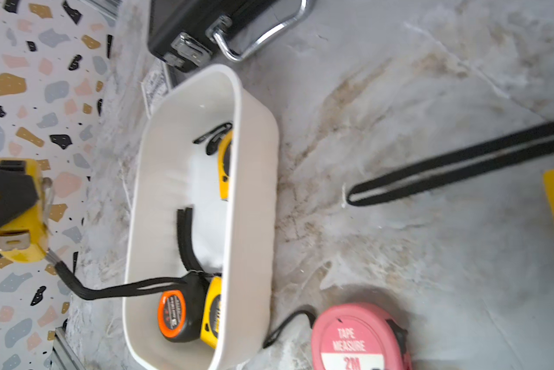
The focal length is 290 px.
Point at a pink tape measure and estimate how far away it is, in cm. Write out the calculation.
Pixel: (358, 342)
Endpoints: (313, 366), (406, 345)
Apparent span = sqrt((406 - 313)**2 + (366 - 345)**2) = 95 px
Actual span ~ 5.9 cm
Depth = focal length * actual span / apparent span = 290 * 5.9 / 95 = 18.0 cm
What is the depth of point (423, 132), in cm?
18.7
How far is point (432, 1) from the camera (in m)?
0.193
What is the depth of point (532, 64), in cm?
15.4
